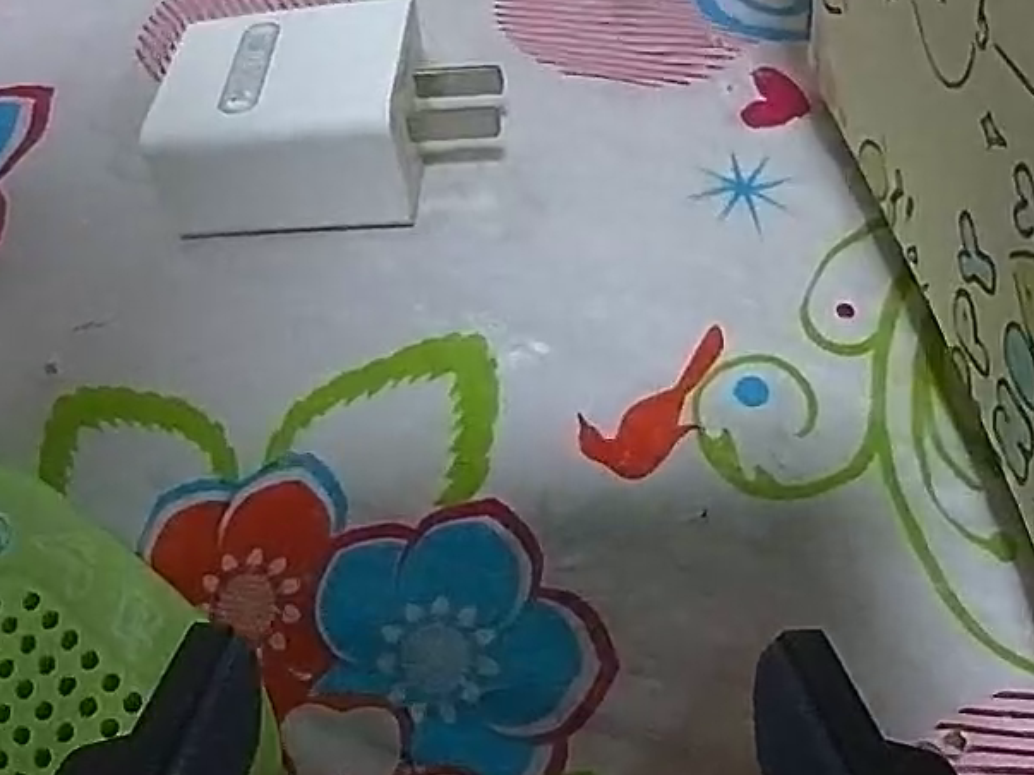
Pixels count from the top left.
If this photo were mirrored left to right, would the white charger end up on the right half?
yes
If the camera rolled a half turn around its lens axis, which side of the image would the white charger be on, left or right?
right
